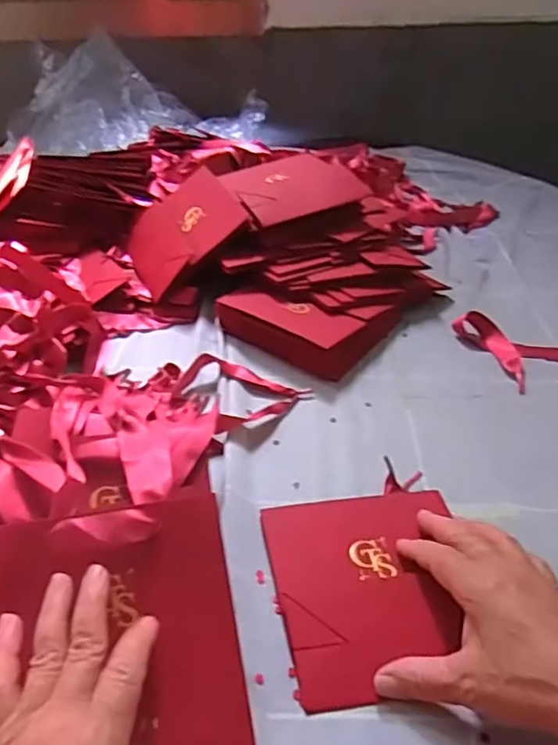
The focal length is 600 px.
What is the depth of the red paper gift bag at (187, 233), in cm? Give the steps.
Opposite edges: (137, 276), (233, 192)
Real size ≈ 14.7 cm
Apparent size = sqrt((233 - 137)^2 + (276 - 192)^2) = 128 px
Depth = focal length * real size / apparent size = 600 * 14.7 / 128 = 68.9 cm
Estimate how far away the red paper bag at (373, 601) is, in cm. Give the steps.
Opposite edges: (344, 498), (372, 704)
Real size ≈ 13.8 cm
Apparent size = sqrt((372 - 344)^2 + (704 - 498)^2) = 208 px
Depth = focal length * real size / apparent size = 600 * 13.8 / 208 = 39.8 cm
